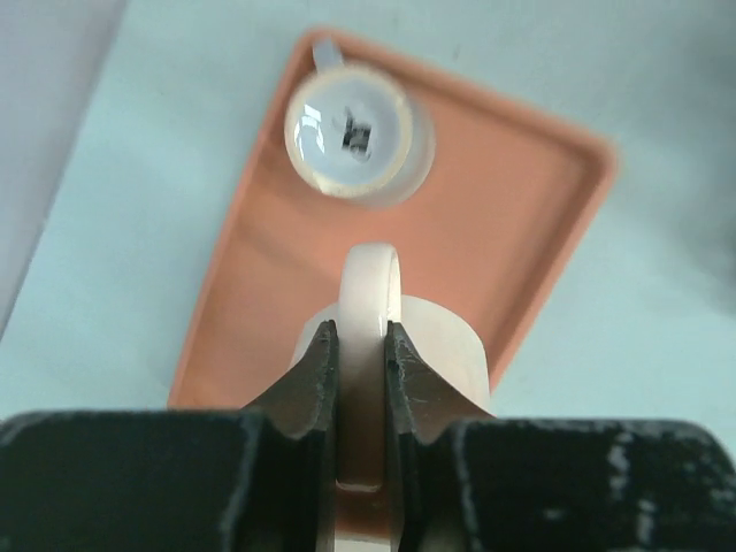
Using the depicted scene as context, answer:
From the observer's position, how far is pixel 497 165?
0.302 m

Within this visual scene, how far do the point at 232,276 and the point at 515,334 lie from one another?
0.221 metres

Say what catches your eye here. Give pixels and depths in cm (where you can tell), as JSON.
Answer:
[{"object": "cream mug", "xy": [451, 345], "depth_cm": 19.4}, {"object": "clear mug", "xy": [351, 138]}, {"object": "orange tray", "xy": [529, 207], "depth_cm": 30.4}]

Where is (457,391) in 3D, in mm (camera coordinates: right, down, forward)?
(18, 23, 88)

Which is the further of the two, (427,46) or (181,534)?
(427,46)

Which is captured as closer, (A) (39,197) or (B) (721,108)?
(B) (721,108)

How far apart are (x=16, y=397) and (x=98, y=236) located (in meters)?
0.207

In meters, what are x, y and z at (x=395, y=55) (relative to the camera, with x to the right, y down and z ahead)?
(0.017, -0.143, 0.285)

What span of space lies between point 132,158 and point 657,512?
41.6cm

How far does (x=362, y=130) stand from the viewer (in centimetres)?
22.2

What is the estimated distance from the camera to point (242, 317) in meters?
0.364

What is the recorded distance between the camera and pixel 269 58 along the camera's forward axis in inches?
12.95

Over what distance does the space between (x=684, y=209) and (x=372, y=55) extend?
23.3cm

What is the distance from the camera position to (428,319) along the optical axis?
0.620 ft

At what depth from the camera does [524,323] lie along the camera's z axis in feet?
0.992

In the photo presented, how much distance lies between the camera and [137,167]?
0.368m

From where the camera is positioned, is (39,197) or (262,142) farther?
(39,197)

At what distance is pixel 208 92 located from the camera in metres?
0.343
